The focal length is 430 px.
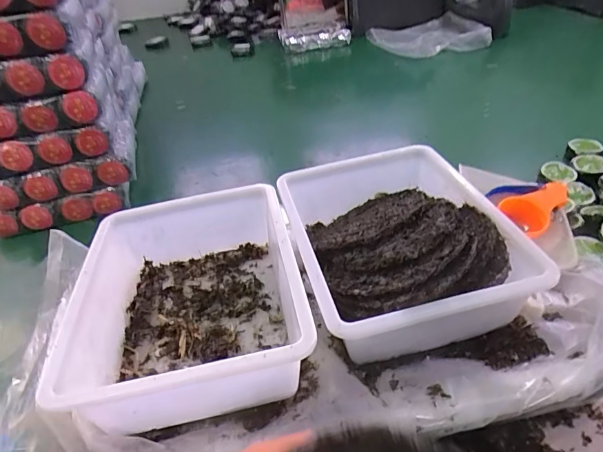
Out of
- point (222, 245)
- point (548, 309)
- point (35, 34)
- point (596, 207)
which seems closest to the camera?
point (548, 309)

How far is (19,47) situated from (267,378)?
2.115 metres

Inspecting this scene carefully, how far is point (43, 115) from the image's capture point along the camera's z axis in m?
2.071

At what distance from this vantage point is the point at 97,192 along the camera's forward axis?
7.404ft

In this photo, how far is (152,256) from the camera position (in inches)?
29.17

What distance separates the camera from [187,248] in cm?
74.9

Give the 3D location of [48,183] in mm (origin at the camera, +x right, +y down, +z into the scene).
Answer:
(-1286, -215, 2170)

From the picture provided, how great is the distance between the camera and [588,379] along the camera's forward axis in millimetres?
529

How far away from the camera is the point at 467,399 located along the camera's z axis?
0.517 metres

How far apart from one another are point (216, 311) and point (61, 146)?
1.855 m

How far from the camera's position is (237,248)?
2.480ft

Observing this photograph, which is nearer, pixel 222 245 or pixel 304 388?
pixel 304 388

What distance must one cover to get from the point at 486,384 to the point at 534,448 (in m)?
0.179

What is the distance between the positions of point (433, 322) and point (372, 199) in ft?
1.133

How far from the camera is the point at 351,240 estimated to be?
0.633 metres

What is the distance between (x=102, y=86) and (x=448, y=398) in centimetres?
244.4

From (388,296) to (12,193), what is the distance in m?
2.269

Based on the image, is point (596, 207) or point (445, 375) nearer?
point (445, 375)

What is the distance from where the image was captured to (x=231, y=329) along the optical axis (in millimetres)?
601

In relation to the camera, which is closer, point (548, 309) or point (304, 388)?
point (304, 388)

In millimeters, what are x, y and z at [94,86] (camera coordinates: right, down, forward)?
(-1158, -782, 2391)

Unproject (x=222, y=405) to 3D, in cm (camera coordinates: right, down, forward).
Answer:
(-8.9, 20.3, 48.2)

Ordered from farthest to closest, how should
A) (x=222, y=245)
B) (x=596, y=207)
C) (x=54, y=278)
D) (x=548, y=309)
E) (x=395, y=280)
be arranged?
1. (x=596, y=207)
2. (x=54, y=278)
3. (x=222, y=245)
4. (x=548, y=309)
5. (x=395, y=280)
